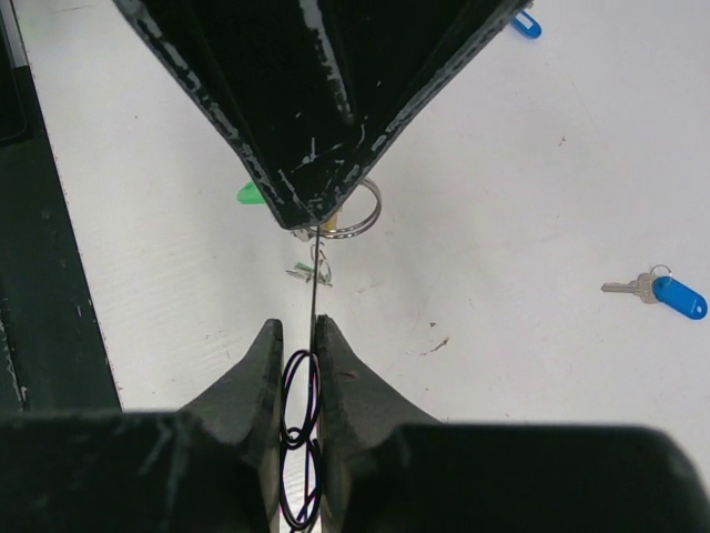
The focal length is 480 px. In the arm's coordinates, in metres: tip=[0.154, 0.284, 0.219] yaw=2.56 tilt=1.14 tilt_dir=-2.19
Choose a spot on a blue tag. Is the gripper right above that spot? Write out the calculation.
Blue tag: at (676, 294)
Going straight down, the gripper lands at: (278, 366)
Error right in the picture: about 0.315 m
Error up in the picture: about 0.056 m
Picture right, in the arm's axes = (cos(yaw), sin(yaw)) = (cos(2.56), sin(2.56)) = (-0.836, 0.549)
Picture up, in the arm's axes = (-sin(yaw), cos(yaw)) = (-0.549, -0.836)
Move = error right * picture right + error up * picture up = 0.315 * (-0.836, 0.549) + 0.056 * (-0.549, -0.836) = (-0.294, 0.126) m
New position = tip + move = (0.154, 0.284) + (-0.294, 0.126) = (-0.140, 0.410) m
Distance to move = sqrt((-0.294)^2 + 0.126^2) = 0.320 m
Lined up (within 0.02 m)? 0.320 >= 0.02, so no
